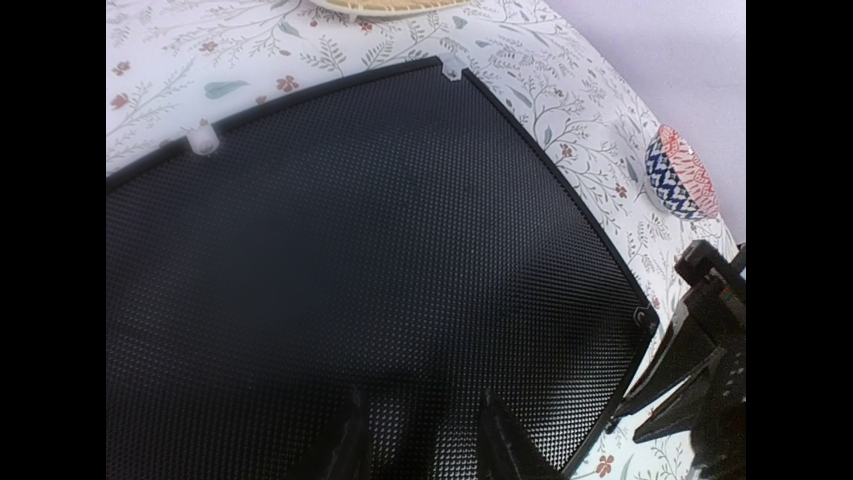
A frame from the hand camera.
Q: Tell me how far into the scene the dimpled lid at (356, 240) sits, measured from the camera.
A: Around 121 mm.
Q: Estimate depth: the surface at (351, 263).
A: I'd estimate 117 mm.
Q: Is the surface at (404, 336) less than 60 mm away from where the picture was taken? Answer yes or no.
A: No.
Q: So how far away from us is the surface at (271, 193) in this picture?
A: Maybe 117 mm.
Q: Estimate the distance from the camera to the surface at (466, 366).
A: Maybe 115 mm.
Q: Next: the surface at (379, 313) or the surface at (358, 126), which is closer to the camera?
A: That's the surface at (379, 313).
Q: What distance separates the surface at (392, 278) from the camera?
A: Depth: 120 mm.
